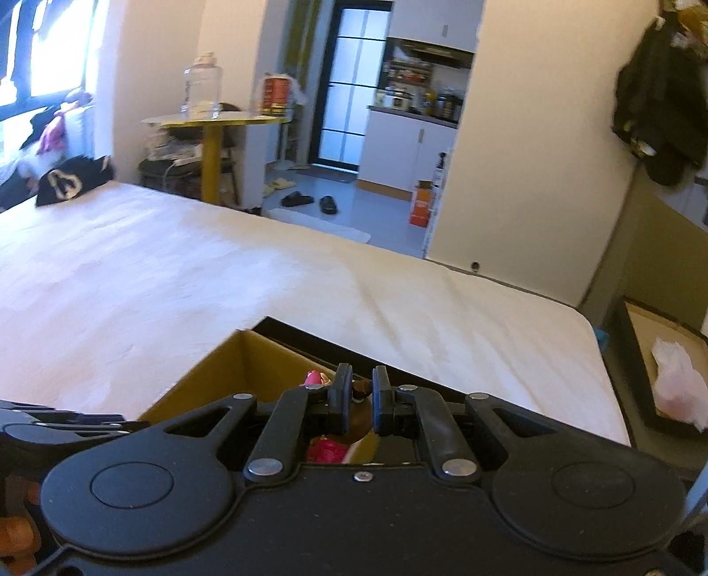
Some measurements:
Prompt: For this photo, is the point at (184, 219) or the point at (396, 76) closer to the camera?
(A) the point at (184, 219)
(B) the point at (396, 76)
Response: A

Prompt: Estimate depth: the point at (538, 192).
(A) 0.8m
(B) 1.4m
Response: B

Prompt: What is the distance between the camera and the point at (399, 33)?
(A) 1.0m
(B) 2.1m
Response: B

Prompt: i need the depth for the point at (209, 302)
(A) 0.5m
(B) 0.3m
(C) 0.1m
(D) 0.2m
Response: A

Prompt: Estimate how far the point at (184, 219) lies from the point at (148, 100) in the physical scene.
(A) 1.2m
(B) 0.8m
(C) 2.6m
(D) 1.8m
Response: A

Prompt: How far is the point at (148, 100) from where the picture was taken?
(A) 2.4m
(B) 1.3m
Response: B

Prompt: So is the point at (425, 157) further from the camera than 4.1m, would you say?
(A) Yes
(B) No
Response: B

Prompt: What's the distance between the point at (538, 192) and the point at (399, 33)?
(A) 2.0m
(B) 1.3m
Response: A

